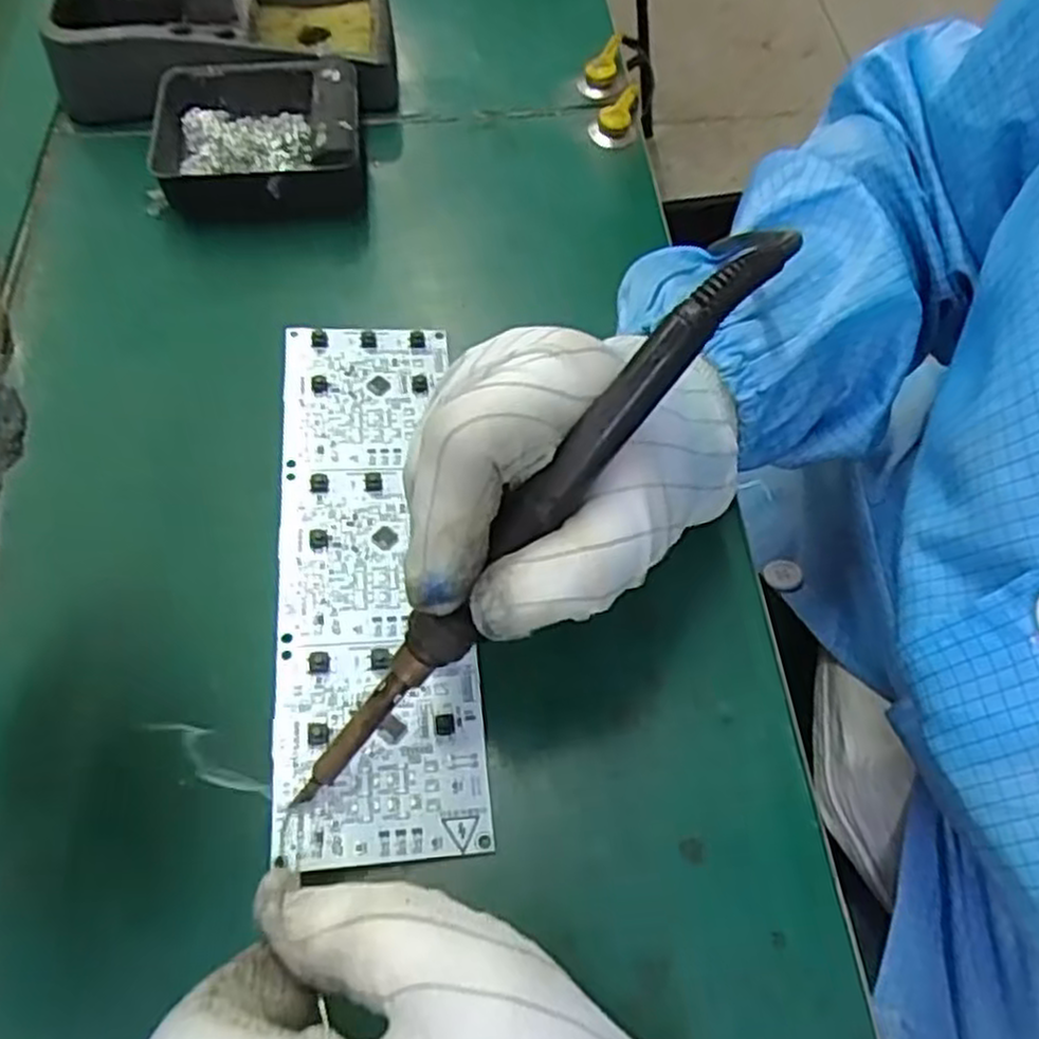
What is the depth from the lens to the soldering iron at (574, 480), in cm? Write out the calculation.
Edges: (765, 231), (293, 806)
True size parallel to the image plane ≈ 20.3 cm
Size in the image = √((765 − 293)² + (806 − 231)²) = 744 px
Focal length ≈ 800 px
Distance from the camera = focal length × true size / size in the image = 800 × 20.3 / 744 = 21.8 cm
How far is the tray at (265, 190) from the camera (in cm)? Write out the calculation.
Edges: (148, 153), (365, 153)
True size parallel to the image plane ≈ 10.4 cm
Size in the image = 365 − 148 = 217 px
Distance from the camera = focal length × true size / size in the image = 800 × 10.4 / 217 = 38.3 cm
